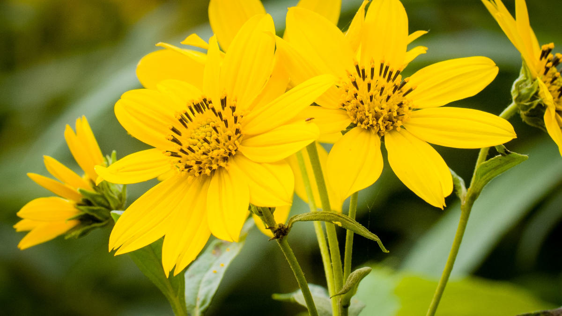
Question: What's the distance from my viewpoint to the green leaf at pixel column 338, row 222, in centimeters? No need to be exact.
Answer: 15 cm

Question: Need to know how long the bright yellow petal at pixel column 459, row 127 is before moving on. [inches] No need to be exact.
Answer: 1 in

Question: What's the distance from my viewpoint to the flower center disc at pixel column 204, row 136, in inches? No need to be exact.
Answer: 7 in

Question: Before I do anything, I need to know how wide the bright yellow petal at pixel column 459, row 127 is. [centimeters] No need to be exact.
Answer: 1 cm

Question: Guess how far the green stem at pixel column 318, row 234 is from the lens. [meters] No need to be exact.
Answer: 0.18 m

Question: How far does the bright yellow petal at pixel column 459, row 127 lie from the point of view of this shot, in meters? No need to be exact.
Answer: 0.16 m

